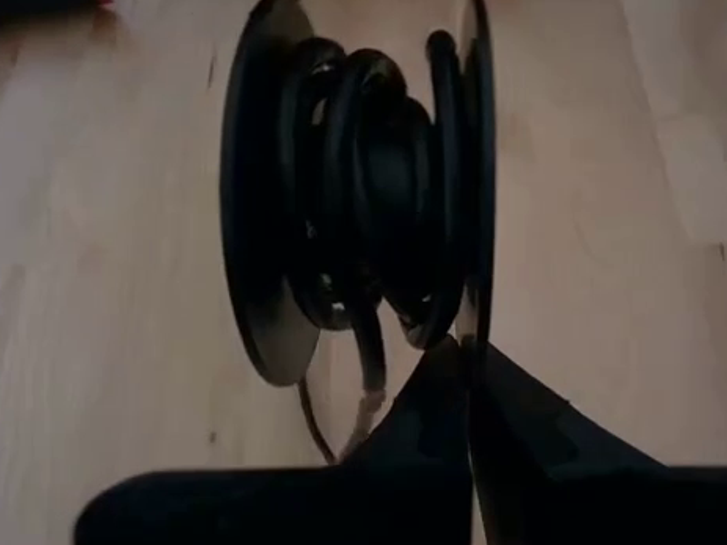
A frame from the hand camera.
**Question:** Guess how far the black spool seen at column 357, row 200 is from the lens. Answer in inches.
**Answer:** 3.9 in.

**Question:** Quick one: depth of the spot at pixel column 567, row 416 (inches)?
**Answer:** 2.7 in.

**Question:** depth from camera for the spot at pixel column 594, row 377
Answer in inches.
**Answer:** 10.5 in.

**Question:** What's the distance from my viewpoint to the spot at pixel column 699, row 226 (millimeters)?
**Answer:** 296 mm.

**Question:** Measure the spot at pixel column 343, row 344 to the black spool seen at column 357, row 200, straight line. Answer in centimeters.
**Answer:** 19.2 cm.

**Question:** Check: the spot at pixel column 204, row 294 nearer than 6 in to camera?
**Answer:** No.

